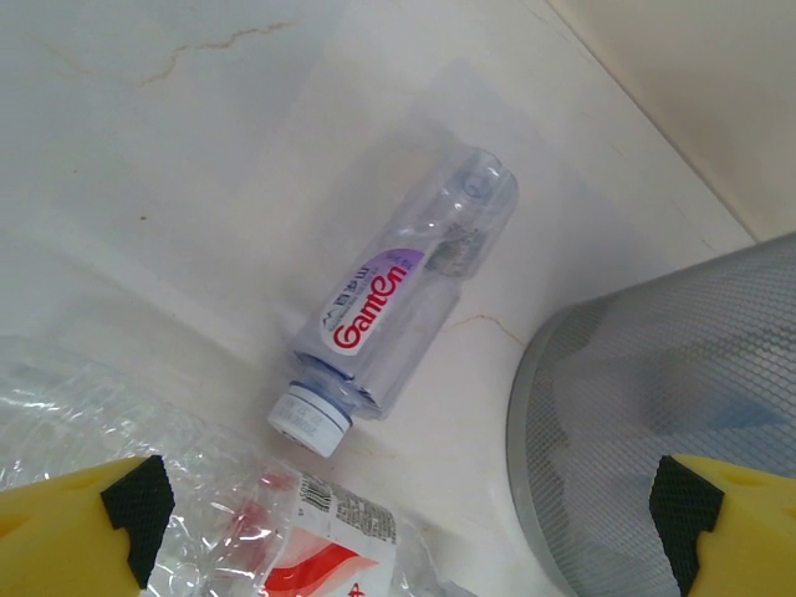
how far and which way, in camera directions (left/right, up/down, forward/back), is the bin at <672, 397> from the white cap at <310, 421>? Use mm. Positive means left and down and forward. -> (-163, -4, 25)
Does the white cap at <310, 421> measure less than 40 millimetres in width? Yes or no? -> yes
